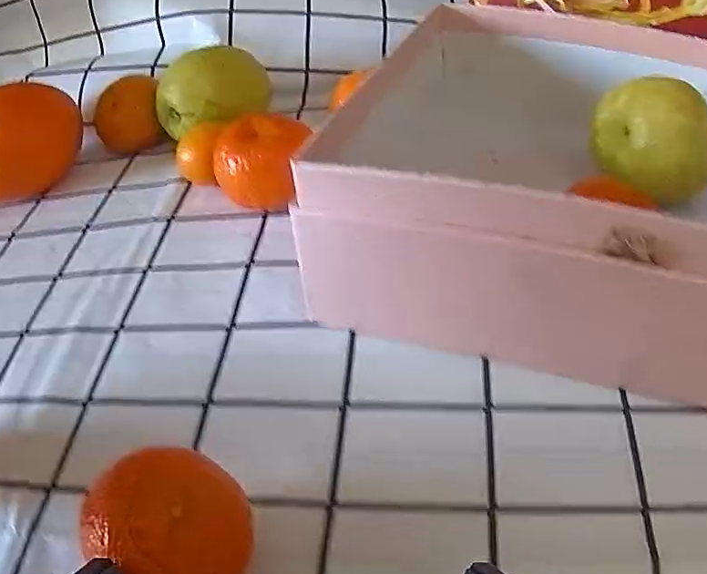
Of the surface at (620, 130) and the surface at (332, 149), the one in front from the camera's view is the surface at (332, 149).
The picture puts the surface at (240, 385) at a depth of 9.4 in.
Seen from the camera, the surface at (12, 135) lies at a depth of 13.2 in.
The z-distance from the camera to the surface at (496, 493) is 7.7 in.
